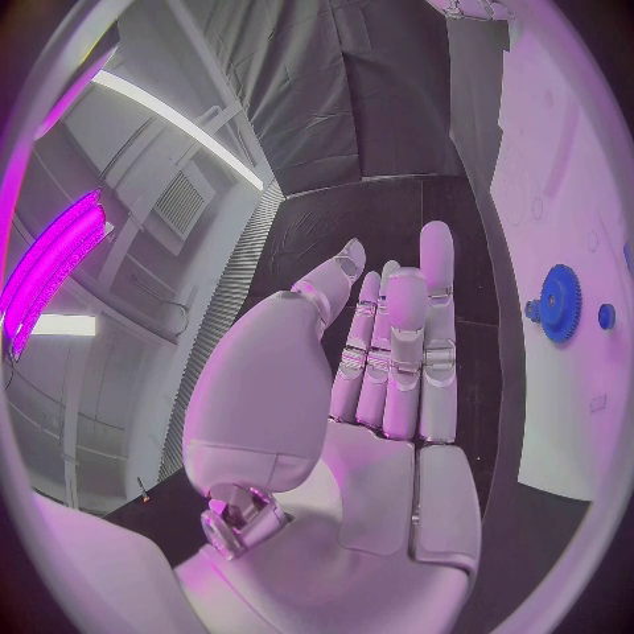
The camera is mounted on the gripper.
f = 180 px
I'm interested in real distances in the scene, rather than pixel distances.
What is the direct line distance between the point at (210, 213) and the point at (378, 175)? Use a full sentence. The segment joining the point at (210, 213) and the point at (378, 175) has a length of 1833mm.
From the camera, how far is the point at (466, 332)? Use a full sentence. The distance between the lens and the point at (466, 332) is 590mm.
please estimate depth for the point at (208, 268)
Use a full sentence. Relative to the camera, the point at (208, 268) sits at a depth of 1508mm.
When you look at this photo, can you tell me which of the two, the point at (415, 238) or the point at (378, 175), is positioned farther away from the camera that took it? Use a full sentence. In this photo, of the point at (415, 238) and the point at (378, 175), the more distant one is the point at (378, 175).
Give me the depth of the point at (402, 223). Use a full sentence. The distance from the camera to the point at (402, 223) comes out to 889mm.
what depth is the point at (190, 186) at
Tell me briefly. The camera depth at the point at (190, 186) is 1484mm.
